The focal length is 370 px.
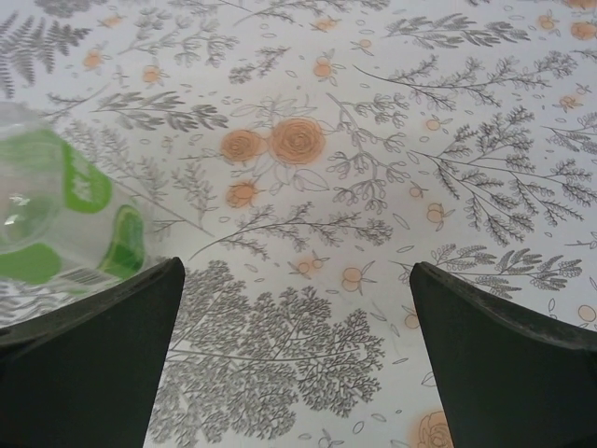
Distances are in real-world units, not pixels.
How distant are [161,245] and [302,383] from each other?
12.5 centimetres

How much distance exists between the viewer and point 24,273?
16.0cm

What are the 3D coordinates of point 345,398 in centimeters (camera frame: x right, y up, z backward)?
(2.5, -9.7, -20.3)

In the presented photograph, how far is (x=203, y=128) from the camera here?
0.27 m

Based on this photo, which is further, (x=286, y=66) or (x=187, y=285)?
(x=286, y=66)

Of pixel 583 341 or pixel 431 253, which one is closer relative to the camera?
pixel 583 341

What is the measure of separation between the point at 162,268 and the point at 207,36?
24.6 cm

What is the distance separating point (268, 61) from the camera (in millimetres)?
292

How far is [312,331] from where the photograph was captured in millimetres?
217

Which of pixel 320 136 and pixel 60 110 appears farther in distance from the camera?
pixel 60 110

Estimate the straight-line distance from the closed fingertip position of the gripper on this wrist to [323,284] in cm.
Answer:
8.1

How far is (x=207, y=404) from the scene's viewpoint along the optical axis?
20.7 cm

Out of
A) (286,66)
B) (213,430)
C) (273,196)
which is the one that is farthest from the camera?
(286,66)

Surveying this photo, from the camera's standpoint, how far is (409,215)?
0.779 ft

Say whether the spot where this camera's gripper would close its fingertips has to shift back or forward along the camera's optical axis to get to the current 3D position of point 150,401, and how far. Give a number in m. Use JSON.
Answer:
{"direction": "back", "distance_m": 0.030}

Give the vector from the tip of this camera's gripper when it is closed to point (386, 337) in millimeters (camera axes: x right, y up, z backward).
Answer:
(52, -47, -63)

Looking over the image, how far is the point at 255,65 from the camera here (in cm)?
29.1

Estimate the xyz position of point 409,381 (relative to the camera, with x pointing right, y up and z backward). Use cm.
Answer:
(6.1, -8.8, -20.3)

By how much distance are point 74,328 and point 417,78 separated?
0.894ft

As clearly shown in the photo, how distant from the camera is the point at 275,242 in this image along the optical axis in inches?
9.36

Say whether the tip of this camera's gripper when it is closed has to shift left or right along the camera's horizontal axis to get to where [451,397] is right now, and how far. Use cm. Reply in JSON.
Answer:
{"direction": "right", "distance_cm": 4.7}

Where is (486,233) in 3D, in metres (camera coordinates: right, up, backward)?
(0.117, -0.007, -0.229)

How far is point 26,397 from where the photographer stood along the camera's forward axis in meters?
0.07

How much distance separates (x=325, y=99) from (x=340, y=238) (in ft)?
0.36

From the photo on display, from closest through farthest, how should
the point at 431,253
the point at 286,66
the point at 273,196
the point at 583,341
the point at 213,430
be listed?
the point at 583,341, the point at 213,430, the point at 431,253, the point at 273,196, the point at 286,66

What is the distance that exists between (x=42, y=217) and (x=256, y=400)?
14.2cm

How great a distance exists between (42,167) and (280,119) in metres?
0.16
